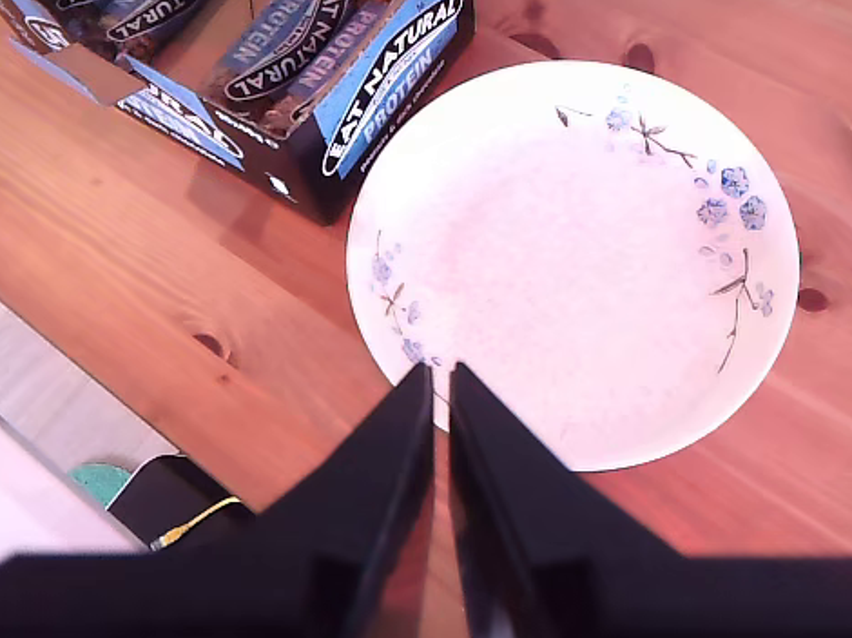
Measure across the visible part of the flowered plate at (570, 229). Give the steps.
Actual span ≈ 19.2 cm
Opposite edges: (361, 195), (789, 325)
Span in pixels = √((789 - 361)² + (325 - 195)²) = 447 px
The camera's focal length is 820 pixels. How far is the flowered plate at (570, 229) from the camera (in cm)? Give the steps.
Distance from the camera = focal length × actual span / span in pixels = 820 × 19.2 / 447 = 35.2 cm
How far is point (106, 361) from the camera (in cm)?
39.4
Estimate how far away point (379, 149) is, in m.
0.420
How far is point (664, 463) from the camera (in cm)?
34.9
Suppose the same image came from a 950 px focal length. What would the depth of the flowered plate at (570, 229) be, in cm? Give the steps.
Distance from the camera = focal length × actual span / span in pixels = 950 × 19.2 / 447 = 40.8 cm
